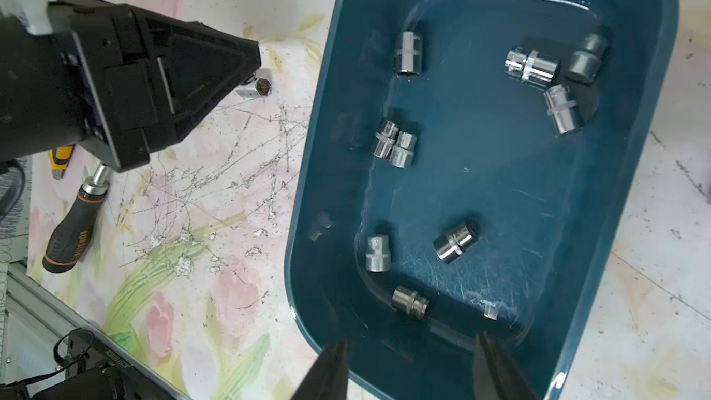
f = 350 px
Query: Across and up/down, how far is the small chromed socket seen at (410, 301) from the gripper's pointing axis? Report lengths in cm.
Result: right: 0.1 centimeters and down: 9.9 centimeters
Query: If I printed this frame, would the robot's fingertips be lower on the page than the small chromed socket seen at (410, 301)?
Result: yes
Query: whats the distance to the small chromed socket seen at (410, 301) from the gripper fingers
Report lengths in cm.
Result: 15.0 centimeters
